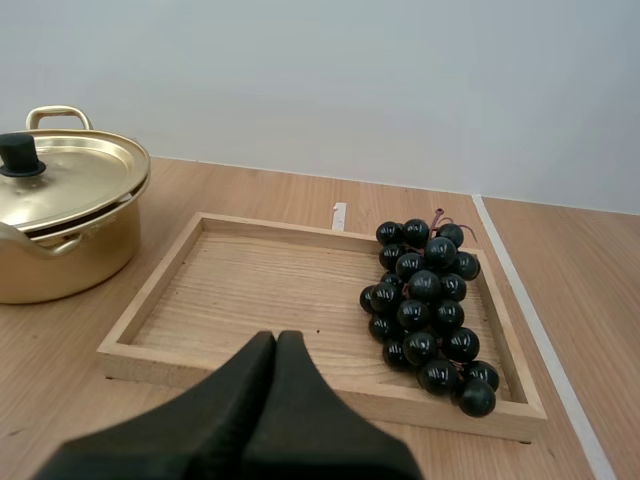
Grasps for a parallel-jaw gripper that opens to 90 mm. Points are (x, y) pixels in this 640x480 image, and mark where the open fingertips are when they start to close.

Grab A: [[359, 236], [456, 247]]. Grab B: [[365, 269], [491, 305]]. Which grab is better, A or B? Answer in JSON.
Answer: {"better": "B", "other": "slips"}

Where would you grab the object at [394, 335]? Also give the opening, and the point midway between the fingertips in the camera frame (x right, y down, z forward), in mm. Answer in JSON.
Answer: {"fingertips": [[358, 281], [476, 296]], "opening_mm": 82, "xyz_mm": [65, 32, 269]}

